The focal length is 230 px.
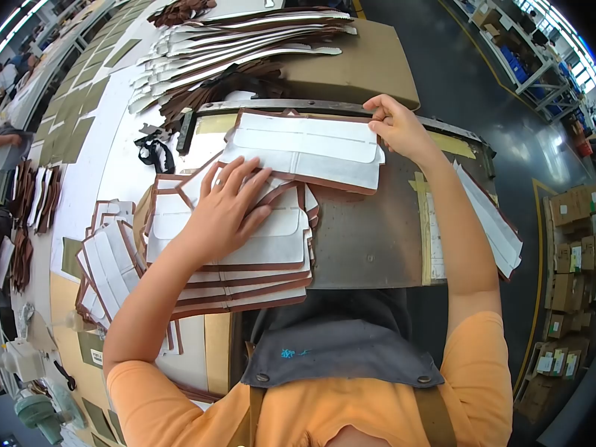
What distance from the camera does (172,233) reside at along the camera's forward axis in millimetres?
293

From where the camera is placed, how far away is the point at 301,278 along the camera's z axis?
0.997 feet

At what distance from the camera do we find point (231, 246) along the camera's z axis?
0.864 ft

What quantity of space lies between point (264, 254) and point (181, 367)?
35.4cm

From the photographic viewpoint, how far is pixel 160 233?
291mm

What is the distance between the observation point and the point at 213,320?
41.2cm

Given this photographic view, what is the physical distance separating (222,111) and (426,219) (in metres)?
0.393

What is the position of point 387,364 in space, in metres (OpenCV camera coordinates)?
(0.097, 0.147, 0.194)

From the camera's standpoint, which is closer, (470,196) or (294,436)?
(294,436)

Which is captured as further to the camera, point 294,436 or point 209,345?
point 209,345

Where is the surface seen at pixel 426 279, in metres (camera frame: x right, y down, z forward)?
(0.206, 0.087, 0.316)

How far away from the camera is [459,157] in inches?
14.21

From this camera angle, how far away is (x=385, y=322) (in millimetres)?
444

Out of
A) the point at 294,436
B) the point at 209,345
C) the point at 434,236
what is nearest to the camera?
the point at 294,436

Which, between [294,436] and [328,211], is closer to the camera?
[294,436]

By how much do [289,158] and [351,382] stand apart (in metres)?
0.294

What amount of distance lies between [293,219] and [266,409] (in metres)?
0.234

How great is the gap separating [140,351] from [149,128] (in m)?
0.557

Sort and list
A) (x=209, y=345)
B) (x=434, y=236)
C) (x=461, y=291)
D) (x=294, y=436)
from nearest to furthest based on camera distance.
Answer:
1. (x=294, y=436)
2. (x=461, y=291)
3. (x=434, y=236)
4. (x=209, y=345)

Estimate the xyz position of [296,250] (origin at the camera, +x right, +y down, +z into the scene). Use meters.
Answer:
(-0.002, 0.036, 0.303)

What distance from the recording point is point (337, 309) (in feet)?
1.541

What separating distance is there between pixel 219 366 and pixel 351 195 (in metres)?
0.425

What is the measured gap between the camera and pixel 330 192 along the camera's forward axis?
333 millimetres
